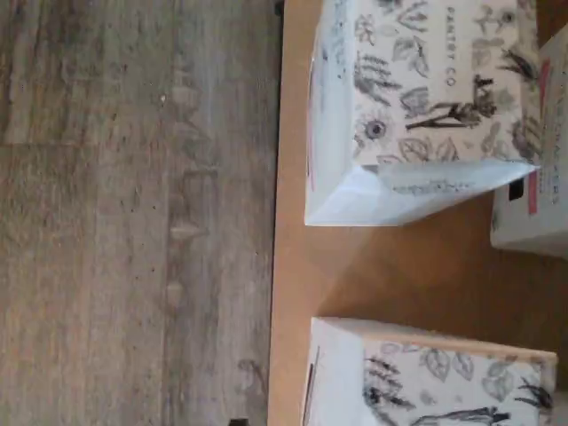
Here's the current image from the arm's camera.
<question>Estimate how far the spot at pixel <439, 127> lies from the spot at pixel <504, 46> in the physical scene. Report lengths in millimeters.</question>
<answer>36 millimeters</answer>
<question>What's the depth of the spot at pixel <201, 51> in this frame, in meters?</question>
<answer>0.438 meters</answer>
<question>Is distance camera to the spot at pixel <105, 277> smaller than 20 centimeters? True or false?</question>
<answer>false</answer>
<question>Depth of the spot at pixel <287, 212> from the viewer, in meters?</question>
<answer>0.358 meters</answer>
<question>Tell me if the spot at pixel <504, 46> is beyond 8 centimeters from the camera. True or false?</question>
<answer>true</answer>
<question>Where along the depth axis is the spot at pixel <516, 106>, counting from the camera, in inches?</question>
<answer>6.9 inches</answer>
